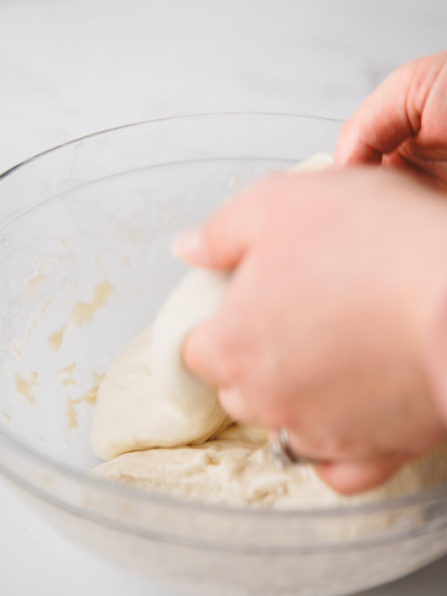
Looking at this picture, how long is the silver ring?

2.0 centimetres

Please tell me the depth of the silver ring as seen from the camera.

35.9 centimetres

